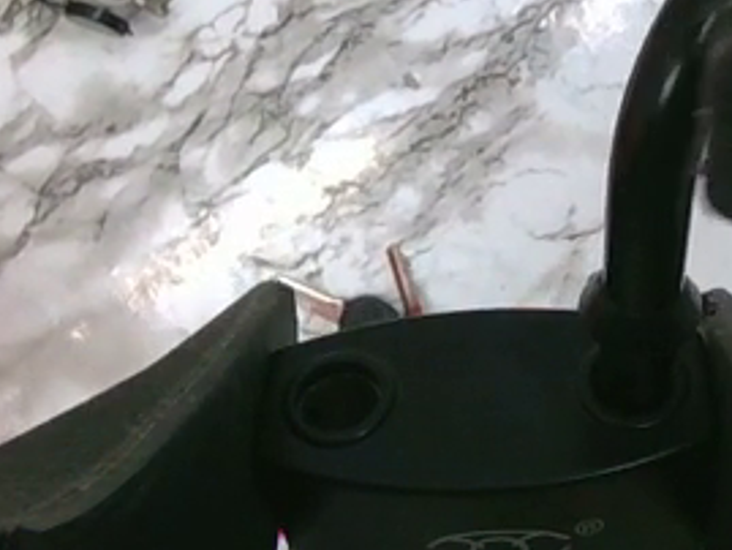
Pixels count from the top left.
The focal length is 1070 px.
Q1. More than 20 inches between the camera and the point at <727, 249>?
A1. no

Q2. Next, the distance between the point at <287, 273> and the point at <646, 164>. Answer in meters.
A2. 0.338 meters

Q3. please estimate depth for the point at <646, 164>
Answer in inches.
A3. 3.9 inches

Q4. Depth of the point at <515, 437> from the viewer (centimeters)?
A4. 12.0 centimeters

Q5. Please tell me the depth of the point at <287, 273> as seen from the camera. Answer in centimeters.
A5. 43.2 centimeters

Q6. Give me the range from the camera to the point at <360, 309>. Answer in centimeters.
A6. 42.4 centimeters

